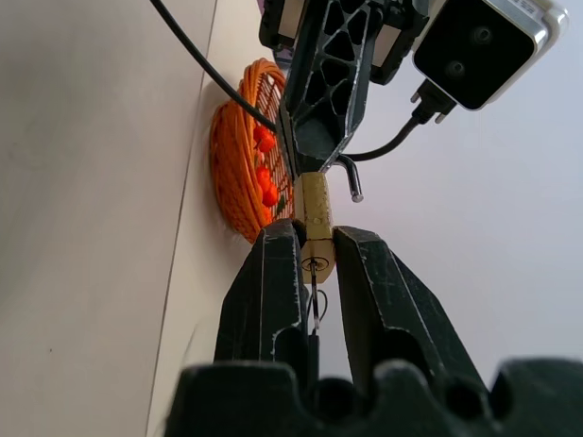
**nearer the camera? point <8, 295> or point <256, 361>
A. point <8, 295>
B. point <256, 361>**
B

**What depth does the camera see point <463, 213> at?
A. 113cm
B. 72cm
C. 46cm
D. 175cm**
B

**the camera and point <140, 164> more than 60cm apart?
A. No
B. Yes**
A

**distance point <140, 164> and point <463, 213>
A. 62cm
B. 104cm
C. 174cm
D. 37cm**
A

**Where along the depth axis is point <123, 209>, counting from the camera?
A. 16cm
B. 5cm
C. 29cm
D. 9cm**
C

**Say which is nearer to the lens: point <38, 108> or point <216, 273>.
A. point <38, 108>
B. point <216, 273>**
A

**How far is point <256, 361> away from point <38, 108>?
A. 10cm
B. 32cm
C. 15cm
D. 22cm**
D

